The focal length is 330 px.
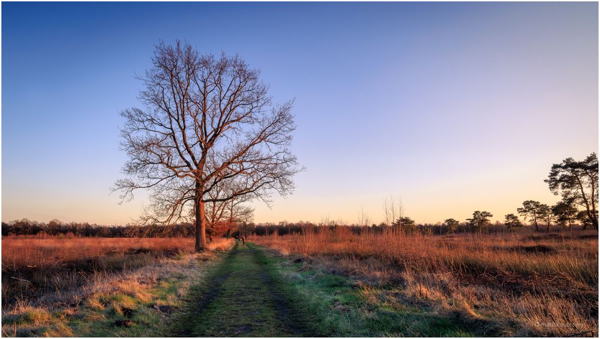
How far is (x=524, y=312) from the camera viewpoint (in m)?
5.18

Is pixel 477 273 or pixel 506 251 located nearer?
pixel 477 273

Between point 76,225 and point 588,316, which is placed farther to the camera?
point 76,225

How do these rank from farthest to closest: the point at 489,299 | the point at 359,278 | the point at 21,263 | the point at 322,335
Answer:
the point at 21,263
the point at 359,278
the point at 489,299
the point at 322,335

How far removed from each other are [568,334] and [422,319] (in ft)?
5.97

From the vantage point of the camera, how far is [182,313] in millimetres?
6289

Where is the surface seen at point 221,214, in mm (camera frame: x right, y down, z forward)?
(-7888, 4534, 32750)

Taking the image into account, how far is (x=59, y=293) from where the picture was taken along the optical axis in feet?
25.6

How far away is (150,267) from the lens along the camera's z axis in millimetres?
12047

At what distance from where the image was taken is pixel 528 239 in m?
24.9

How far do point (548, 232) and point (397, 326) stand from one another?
30116mm

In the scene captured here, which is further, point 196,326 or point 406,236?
point 406,236

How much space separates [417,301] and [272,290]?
13.2ft

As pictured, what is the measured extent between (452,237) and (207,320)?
13.6 metres

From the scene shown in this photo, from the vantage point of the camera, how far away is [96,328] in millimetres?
5141

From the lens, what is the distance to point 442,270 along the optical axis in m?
9.86

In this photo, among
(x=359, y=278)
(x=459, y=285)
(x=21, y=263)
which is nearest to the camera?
(x=459, y=285)

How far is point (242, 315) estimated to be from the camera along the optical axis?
20.1 feet

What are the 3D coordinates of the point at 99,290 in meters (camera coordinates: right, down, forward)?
(-4.56, 2.75, 7.41)

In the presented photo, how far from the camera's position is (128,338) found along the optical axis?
470cm

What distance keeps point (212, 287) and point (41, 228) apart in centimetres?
4619

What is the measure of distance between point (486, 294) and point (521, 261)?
14.7 ft

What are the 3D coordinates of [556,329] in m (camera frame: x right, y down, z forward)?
(3.26, 2.04, 4.14)
